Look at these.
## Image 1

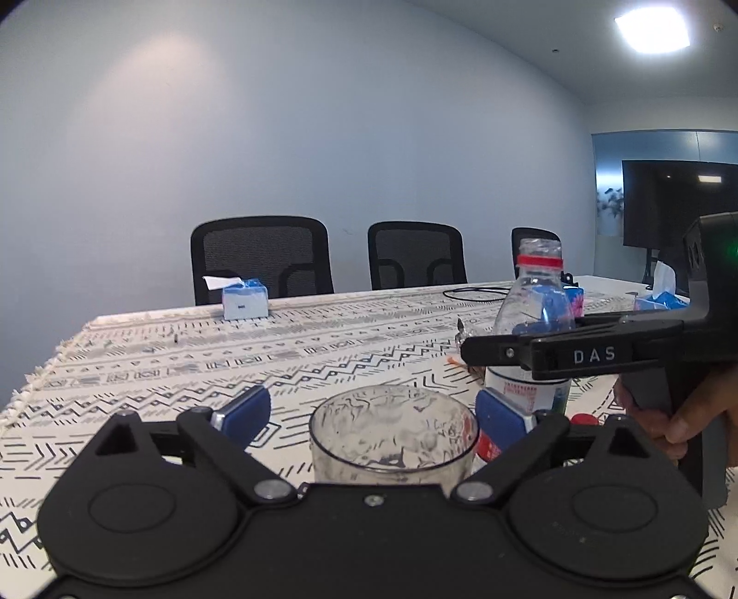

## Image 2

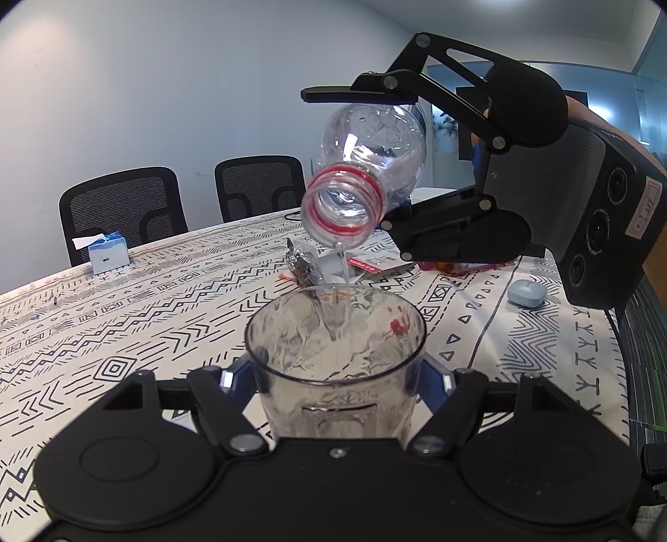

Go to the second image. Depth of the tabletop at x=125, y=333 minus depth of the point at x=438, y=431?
Around 24 cm
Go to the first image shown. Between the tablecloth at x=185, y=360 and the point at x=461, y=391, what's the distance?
Around 38 cm
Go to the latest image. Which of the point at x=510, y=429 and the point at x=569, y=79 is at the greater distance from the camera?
The point at x=569, y=79
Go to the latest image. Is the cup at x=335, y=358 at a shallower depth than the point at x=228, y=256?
Yep
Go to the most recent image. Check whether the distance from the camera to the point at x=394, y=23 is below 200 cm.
Nope
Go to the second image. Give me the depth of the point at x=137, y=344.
Around 29 cm
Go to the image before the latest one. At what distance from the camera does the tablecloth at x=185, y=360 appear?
Around 44 cm
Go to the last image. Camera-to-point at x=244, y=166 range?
Around 125 cm
